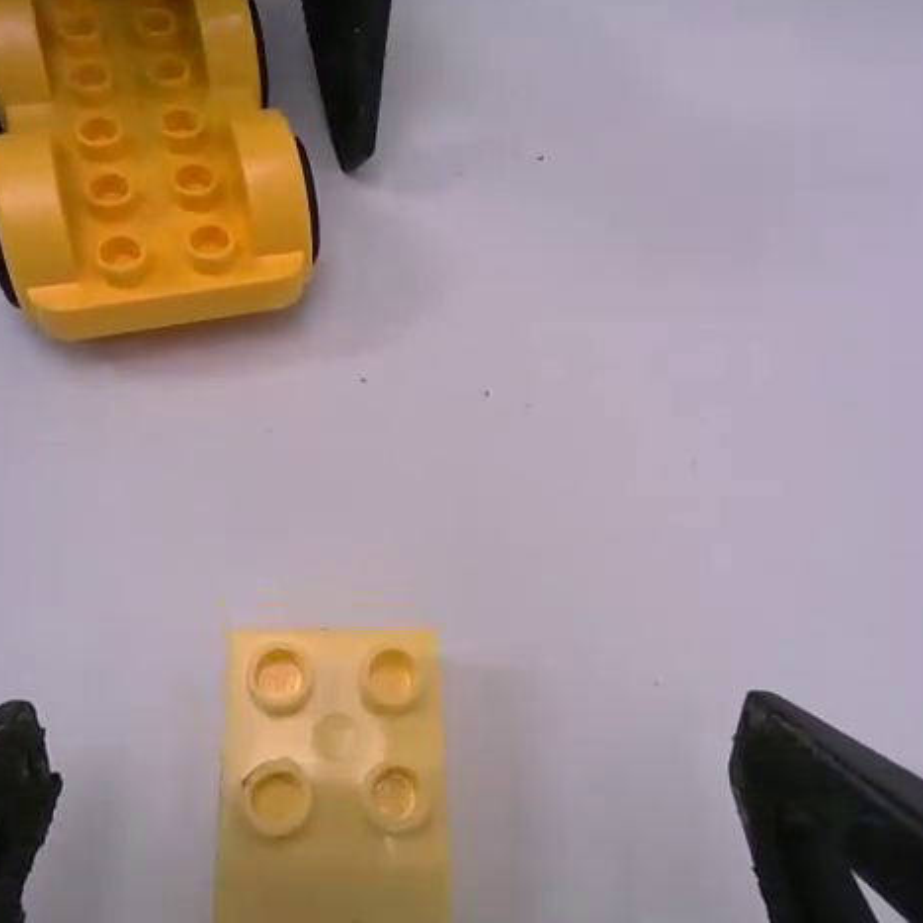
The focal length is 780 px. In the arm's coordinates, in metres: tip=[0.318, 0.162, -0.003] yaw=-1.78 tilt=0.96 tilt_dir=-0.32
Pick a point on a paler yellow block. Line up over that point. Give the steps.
Paler yellow block: at (333, 835)
Spot straight below the gripper: (377, 757)
Gap right in the picture ~ -0.006 m
Gap up in the picture ~ -0.009 m
Picture right, in the arm's axes = (cos(yaw), sin(yaw)) = (cos(-1.78), sin(-1.78)) = (-0.208, -0.978)
Picture up, in the arm's axes = (-sin(yaw), cos(yaw)) = (0.978, -0.208)
Move = gap right * picture right + gap up * picture up = -0.006 * (-0.208, -0.978) + (-0.009) * (0.978, -0.208) = (-0.008, 0.008) m
Target = tip + move = (0.318, 0.162) + (-0.008, 0.008) = (0.310, 0.170) m
Distance to move = sqrt((-0.008)**2 + 0.008**2) = 0.011 m
Lined up before moving (within 0.02 m)? 0.011 < 0.02, so yes
